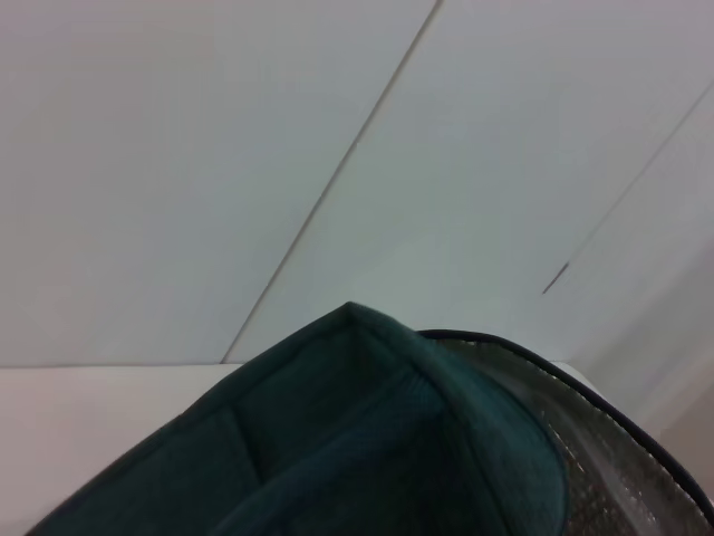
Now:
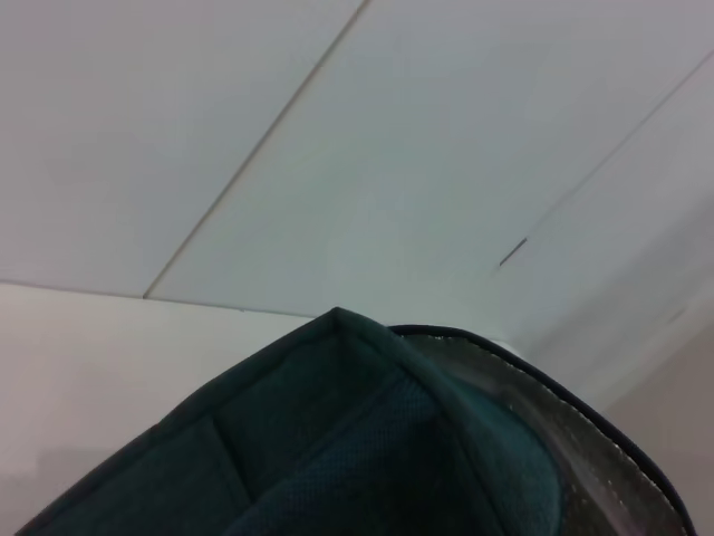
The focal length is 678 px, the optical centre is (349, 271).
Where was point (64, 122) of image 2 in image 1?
[147, 226]
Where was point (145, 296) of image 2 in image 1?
[222, 361]
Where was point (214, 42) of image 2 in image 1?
[264, 143]
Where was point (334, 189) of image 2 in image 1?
[379, 246]
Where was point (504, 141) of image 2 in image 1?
[532, 180]
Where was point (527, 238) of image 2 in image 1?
[568, 263]
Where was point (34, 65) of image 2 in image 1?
[121, 186]
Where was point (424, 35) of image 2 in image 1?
[443, 105]
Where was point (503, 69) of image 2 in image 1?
[521, 120]
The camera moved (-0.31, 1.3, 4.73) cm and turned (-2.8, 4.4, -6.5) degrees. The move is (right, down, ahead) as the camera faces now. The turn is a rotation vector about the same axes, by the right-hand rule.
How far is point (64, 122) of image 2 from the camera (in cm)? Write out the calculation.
Same point in image 1: (147, 226)
Lens distortion: small
Without the rotation = (147, 226) rotated by (2.8, -4.4, 6.5) degrees = (96, 165)
Parallax in y = 165 - 122 = 43 px
Pixels from centre = 165 - 271 = -106 px
Depth = (focal length · move down - pixels from centre · move ahead) / parallax = (678 · 1.3 - (-106) · 4.73) / 43 = (881.4 - (-501.38)) / 43 = 1382.78 / 43 = 32.2 cm
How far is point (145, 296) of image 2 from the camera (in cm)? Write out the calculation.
Same point in image 1: (222, 361)
Lens distortion: small
Without the rotation = (222, 361) rotated by (2.8, -4.4, 6.5) degrees = (160, 311)
Parallax in x = 160 - 145 = 15 px
Pixels from centre = 160 - 349 = -189 px
Depth = (focal length · move right - pixels from centre · move ahead) / parallax = (678 · (-0.31) - (-189) · 4.73) / 15 = (-210.18 - (-893.97)) / 15 = 683.79 / 15 = 45.6 cm
